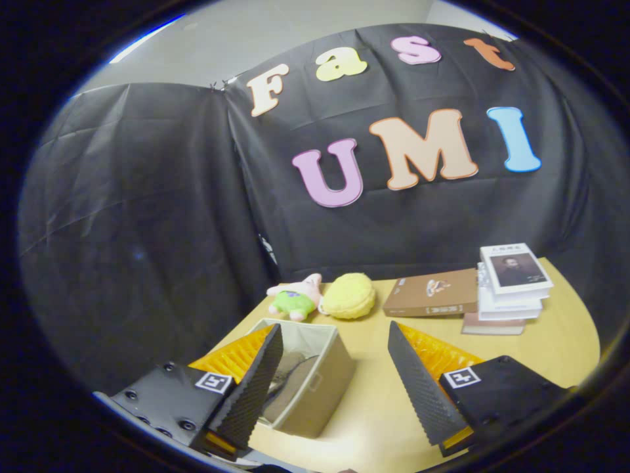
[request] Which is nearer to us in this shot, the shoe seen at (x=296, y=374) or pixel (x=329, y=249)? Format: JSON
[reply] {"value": "shoe seen at (x=296, y=374)"}
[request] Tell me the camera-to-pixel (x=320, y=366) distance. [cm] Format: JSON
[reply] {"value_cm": 29.2}
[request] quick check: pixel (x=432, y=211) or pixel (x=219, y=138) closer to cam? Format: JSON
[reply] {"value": "pixel (x=432, y=211)"}
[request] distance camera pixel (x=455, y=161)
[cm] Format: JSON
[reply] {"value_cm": 62.3}
